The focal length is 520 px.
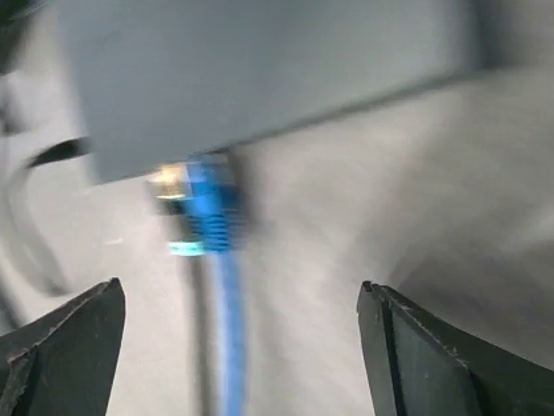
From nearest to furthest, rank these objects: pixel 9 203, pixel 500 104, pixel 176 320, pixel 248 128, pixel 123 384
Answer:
pixel 500 104
pixel 248 128
pixel 176 320
pixel 123 384
pixel 9 203

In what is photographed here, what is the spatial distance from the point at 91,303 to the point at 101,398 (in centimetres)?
2.6

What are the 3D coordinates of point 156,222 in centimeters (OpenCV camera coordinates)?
(-5.5, 0.6, 23.6)

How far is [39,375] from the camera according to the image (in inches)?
3.44

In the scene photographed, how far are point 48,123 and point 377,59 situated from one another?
0.231m

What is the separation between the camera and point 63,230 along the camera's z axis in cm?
30.8

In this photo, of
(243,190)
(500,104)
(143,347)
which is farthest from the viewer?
(143,347)

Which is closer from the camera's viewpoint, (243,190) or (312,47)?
(312,47)

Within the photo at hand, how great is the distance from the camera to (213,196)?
177mm

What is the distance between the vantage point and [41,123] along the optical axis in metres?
0.297

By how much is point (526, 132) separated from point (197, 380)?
17.4 cm

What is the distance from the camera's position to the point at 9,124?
0.331 metres

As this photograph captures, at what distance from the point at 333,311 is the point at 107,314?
7.5 centimetres

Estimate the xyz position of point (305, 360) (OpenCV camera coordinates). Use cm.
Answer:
(1.0, 5.5, 18.6)

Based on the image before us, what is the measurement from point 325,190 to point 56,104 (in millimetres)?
184

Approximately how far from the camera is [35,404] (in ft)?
0.280

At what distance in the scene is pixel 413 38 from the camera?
0.110 m

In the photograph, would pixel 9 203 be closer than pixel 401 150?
No

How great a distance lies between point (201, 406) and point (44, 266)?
0.567 ft

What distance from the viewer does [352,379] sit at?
172 millimetres

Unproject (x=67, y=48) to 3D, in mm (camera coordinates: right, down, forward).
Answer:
(-84, -63, 206)

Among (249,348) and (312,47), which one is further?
(249,348)

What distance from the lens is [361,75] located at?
11.9 centimetres
